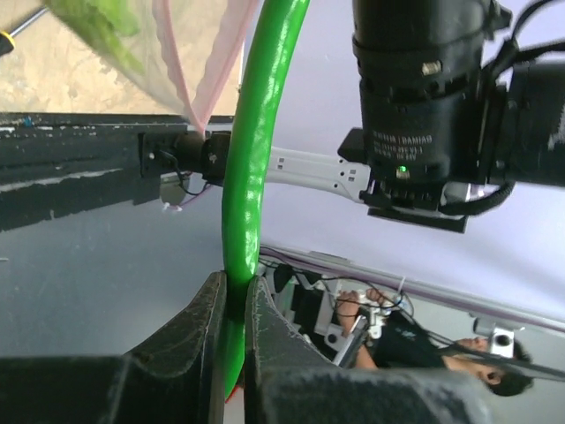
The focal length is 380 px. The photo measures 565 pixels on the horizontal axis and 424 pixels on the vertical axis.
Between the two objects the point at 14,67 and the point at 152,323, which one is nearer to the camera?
the point at 14,67

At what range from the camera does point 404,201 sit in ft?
0.763

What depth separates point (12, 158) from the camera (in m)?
0.388

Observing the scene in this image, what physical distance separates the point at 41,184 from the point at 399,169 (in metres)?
0.407

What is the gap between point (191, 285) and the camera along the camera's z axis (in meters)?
0.813

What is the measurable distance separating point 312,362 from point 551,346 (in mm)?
1006

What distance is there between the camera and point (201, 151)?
0.624 meters

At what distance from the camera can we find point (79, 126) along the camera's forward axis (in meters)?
0.464

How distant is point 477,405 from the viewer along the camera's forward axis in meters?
0.031

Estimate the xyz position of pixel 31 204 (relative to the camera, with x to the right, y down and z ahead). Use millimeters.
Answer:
(-289, -9, 417)

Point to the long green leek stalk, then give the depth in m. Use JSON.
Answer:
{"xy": [259, 132], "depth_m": 0.113}

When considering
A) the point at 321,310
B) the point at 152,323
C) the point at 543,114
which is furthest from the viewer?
the point at 321,310

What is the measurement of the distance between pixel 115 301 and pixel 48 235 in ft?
0.604

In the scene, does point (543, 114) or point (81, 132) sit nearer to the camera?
point (543, 114)

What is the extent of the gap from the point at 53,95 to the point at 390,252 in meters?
0.730

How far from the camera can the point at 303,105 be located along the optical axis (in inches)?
34.05

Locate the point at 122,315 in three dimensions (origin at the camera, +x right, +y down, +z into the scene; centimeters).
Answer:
(-26.6, 17.2, 61.3)

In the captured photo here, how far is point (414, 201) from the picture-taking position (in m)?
0.226
